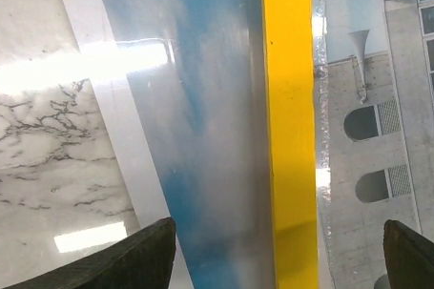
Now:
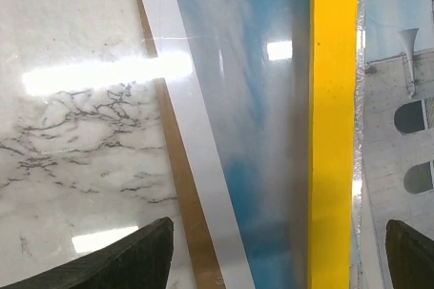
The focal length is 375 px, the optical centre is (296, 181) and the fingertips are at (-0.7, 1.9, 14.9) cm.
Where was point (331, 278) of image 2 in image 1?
[299, 282]
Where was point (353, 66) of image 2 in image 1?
[310, 64]
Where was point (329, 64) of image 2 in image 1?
[284, 63]
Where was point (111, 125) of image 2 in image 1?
[57, 137]
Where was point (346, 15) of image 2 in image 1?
[300, 11]
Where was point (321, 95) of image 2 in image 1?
[278, 96]
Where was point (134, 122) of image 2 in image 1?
[83, 133]
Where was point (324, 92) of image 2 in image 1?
[281, 93]
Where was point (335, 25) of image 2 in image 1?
[288, 21]
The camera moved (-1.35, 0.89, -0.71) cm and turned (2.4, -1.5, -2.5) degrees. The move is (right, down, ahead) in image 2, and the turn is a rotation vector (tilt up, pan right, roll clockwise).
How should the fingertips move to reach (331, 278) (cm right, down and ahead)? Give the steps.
In image 1: (299, 282)
Lens distortion: small
With the camera's turn undone = (299, 282) rotated by (-2.4, 1.5, 2.5) degrees = (304, 299)
Parallax in x = 304 - 331 = -27 px
Pixels from centre = 304 - 296 = 8 px
Depth = (focal length · move right - pixels from centre · move ahead) / parallax = (375 · (-1.35) - 8 · (-0.71)) / (-27) = (-506.25 - (-5.68)) / (-27) = -500.57 / (-27) = 18.5 cm
Right of the camera = (x - centre x) · depth / focal length = (331 - 296) · 18.5 / 375 = 1.7 cm
Down from the camera = (y - centre y) · depth / focal length = (278 - 181) · 18.5 / 375 = 4.8 cm
Offset = (right, down, depth) - fingertips = (1.7, 4.8, 18.5) - (-0.7, 1.9, 14.9) = (2.4, 2.9, 3.6) cm
Would closing now pinch that exact spot? no
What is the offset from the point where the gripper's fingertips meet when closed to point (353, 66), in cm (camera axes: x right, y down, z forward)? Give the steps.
In image 1: (310, 64)
Lens distortion: small
With the camera's turn undone = (310, 64) rotated by (-2.4, 1.5, 2.5) degrees = (324, 82)
Parallax in x = 324 - 353 = -29 px
Pixels from centre = 324 - 296 = 28 px
Depth = (focal length · move right - pixels from centre · move ahead) / parallax = (375 · (-1.35) - 28 · (-0.71)) / (-29) = (-506.25 - (-19.88)) / (-29) = -486.37 / (-29) = 16.8 cm
Right of the camera = (x - centre x) · depth / focal length = (353 - 296) · 16.8 / 375 = 2.6 cm
Down from the camera = (y - centre y) · depth / focal length = (66 - 181) · 16.8 / 375 = -5.2 cm
Offset = (right, down, depth) - fingertips = (2.6, -5.2, 16.8) - (-0.7, 1.9, 14.9) = (3.3, -7.1, 1.9) cm
Would closing now pinch that exact spot? no
